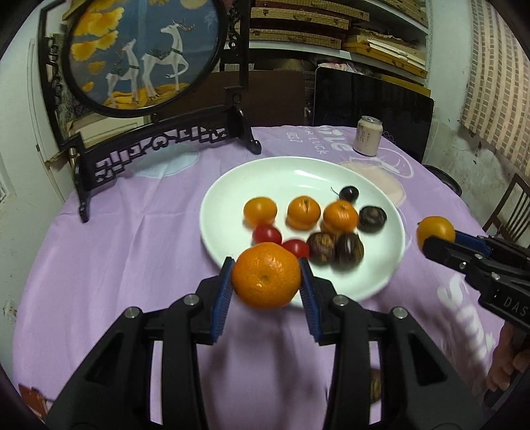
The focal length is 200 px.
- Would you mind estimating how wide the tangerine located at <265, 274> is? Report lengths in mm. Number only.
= 36
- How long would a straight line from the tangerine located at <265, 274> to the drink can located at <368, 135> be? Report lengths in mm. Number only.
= 442
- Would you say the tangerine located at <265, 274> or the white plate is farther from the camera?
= white plate
